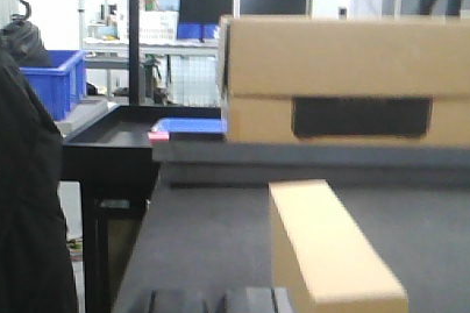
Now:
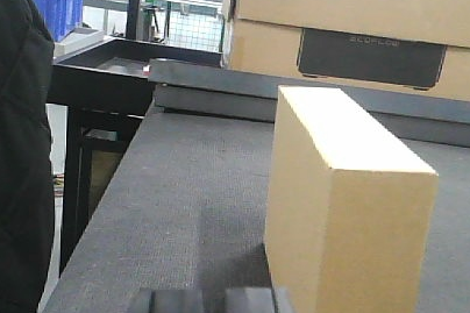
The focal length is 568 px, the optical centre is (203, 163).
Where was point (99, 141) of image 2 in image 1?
[113, 210]
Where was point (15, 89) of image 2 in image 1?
[29, 188]
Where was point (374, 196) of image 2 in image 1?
out of view
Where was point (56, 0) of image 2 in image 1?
[60, 82]
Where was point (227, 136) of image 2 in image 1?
[233, 209]
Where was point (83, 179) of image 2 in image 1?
[101, 252]
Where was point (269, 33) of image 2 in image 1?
[261, 104]
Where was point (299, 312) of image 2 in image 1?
out of view
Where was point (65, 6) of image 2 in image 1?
[68, 84]
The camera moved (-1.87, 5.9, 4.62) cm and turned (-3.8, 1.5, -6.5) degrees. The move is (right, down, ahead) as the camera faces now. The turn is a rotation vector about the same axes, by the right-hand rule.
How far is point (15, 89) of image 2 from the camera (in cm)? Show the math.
In image 1: (29, 188)
Lens distortion: small
Corrected for the turn = (29, 188) rotated by (3.8, -1.5, 6.5) degrees = (13, 130)
Shift in y = 130 - 89 = 41 px
Pixels from centre = 130 - 163 = -33 px
Depth = (focal length * move down - pixels from centre * move ahead) / shift = (568 * 5.9 - (-33) * 4.62) / 41 = (3351.2 - (-152.46)) / 41 = 3503.66 / 41 = 85.5 cm
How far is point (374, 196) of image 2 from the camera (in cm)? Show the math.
In image 1: out of view, so can't triangulate
Depth by eye ≈ 28.8 cm
